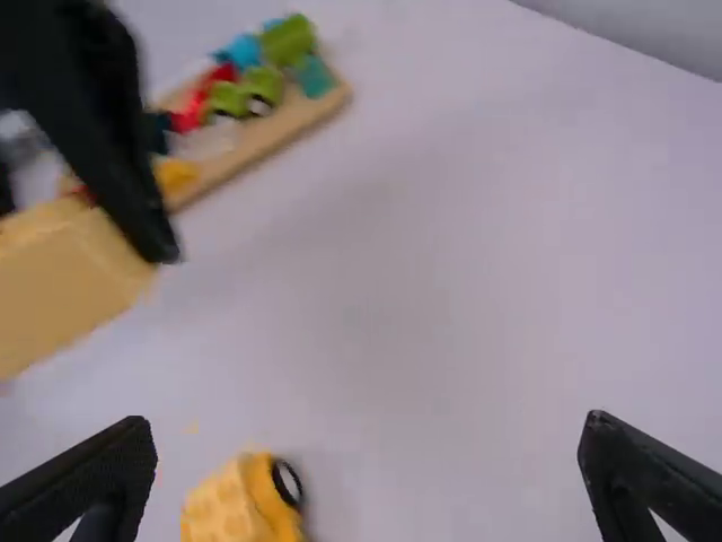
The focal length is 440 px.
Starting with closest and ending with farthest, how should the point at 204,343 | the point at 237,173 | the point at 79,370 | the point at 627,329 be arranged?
the point at 627,329, the point at 204,343, the point at 79,370, the point at 237,173

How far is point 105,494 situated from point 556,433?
0.200 m

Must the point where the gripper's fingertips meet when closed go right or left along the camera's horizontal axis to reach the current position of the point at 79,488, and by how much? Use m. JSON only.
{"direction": "left", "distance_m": 0.047}

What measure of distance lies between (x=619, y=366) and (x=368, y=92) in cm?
33.8

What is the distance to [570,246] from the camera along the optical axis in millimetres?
268

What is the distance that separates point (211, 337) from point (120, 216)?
0.813 feet

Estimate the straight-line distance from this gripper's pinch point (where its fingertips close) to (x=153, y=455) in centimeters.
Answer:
4.7

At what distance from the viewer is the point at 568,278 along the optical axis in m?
0.257

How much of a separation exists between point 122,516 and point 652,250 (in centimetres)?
27.4

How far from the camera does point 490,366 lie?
0.245 meters

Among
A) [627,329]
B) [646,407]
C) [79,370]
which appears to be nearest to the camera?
[646,407]

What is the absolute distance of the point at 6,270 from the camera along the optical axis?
86 mm

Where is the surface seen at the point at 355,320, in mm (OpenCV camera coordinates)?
(-4, 29, 294)

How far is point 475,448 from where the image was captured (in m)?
0.225

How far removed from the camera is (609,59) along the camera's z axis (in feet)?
1.130

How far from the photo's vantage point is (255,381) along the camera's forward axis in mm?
296

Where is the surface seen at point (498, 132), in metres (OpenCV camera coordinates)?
(0.105, -0.112, 0.343)

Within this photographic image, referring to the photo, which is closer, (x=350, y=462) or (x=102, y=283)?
(x=102, y=283)

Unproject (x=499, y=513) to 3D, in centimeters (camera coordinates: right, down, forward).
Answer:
(6.4, 11.1, 20.6)

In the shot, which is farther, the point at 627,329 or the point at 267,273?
the point at 267,273

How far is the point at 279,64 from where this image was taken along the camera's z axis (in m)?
0.489

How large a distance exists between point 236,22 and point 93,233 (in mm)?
702

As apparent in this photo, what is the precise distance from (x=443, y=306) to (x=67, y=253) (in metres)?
0.218

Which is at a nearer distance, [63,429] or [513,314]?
[513,314]

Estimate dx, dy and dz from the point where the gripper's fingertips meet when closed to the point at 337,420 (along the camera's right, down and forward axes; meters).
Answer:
(-0.015, 0.050, 0.165)

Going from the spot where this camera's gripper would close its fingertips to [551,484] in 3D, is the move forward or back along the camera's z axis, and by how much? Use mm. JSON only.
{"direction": "forward", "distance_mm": 109}

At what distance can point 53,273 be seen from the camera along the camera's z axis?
0.294 ft
